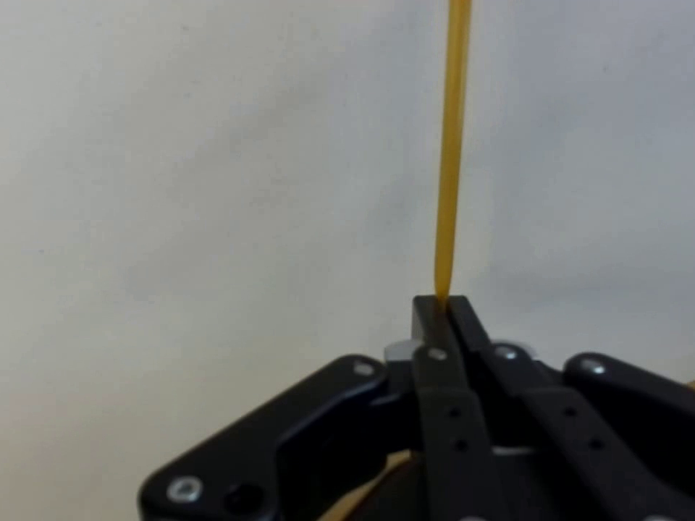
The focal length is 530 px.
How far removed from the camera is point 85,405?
9.34 inches

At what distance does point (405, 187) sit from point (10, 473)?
23.6 cm

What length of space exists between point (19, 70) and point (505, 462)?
0.592 feet

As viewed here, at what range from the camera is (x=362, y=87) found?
0.566 ft

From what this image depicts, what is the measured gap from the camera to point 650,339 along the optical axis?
220 millimetres

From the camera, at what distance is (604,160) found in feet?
0.60

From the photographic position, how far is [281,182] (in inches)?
7.41

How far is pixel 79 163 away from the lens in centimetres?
18.4

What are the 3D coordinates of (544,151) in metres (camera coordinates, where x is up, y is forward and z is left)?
(0.037, 0.183, -0.068)

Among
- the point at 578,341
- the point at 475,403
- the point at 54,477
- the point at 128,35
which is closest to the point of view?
the point at 475,403

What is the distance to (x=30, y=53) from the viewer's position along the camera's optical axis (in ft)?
0.55

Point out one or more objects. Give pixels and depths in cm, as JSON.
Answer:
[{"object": "straw", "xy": [452, 138], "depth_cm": 17.5}]

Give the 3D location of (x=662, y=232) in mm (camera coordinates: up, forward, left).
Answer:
(10, 197, -117)

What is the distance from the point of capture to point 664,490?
2.97 inches

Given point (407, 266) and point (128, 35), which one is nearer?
point (128, 35)

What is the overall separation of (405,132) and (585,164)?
6.4 cm

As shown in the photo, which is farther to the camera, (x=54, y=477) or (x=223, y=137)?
(x=54, y=477)
